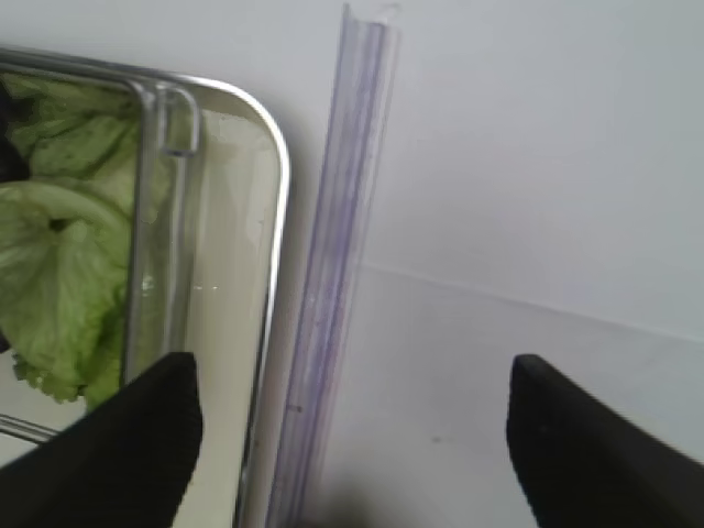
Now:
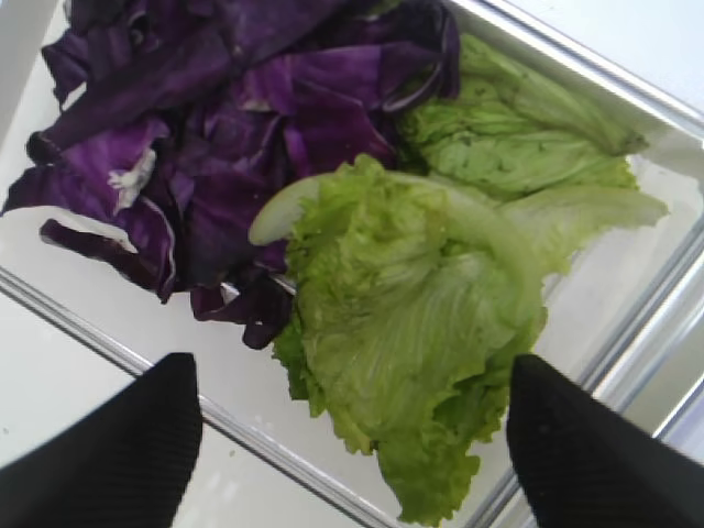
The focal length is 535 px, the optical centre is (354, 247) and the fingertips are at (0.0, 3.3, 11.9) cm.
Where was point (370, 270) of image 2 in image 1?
out of view
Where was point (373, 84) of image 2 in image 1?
out of view
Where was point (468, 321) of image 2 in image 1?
[94, 275]
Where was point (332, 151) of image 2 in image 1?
out of view
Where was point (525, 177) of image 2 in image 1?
[84, 157]
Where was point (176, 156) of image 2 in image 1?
out of view
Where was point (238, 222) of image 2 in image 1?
out of view
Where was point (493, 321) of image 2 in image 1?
[109, 268]
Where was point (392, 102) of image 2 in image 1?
out of view
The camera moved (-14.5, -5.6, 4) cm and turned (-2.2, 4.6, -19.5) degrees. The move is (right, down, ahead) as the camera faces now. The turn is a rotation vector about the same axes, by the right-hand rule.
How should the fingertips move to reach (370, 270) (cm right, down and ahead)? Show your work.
Match in image 1: out of view, so can't triangulate
Estimated depth: about 14.4 cm
Right of the camera = (x - centre x) * depth / focal length = (370 - 354) * 14.4 / 535 = 0.4 cm
Down from the camera = (y - centre y) * depth / focal length = (270 - 247) * 14.4 / 535 = 0.6 cm
Offset = (right, down, depth) - fingertips = (0.4, 0.6, 14.4) - (0.0, 3.3, 11.9) = (0.4, -2.7, 2.5) cm
Between the fingers? no
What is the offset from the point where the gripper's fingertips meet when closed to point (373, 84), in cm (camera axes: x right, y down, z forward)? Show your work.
Match in image 1: out of view, so can't triangulate
Estimated depth: about 14.6 cm
Right of the camera = (x - centre x) * depth / focal length = (373 - 354) * 14.6 / 535 = 0.5 cm
Down from the camera = (y - centre y) * depth / focal length = (84 - 247) * 14.6 / 535 = -4.4 cm
Offset = (right, down, depth) - fingertips = (0.5, -4.4, 14.6) - (0.0, 3.3, 11.9) = (0.5, -7.7, 2.7) cm
Between the fingers? no
